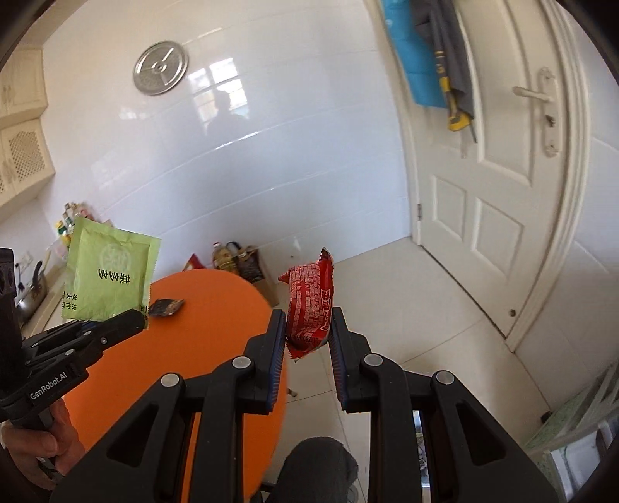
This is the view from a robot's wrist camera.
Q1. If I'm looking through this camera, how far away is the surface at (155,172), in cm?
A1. 100.3 centimeters

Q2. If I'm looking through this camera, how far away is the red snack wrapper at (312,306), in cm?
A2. 11.0 centimeters

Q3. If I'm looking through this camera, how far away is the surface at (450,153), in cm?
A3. 81.1 centimeters

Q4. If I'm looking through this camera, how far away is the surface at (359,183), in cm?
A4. 125.7 centimeters

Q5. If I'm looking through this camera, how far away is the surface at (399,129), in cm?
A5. 111.9 centimeters

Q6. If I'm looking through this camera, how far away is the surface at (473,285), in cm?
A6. 94.9 centimeters

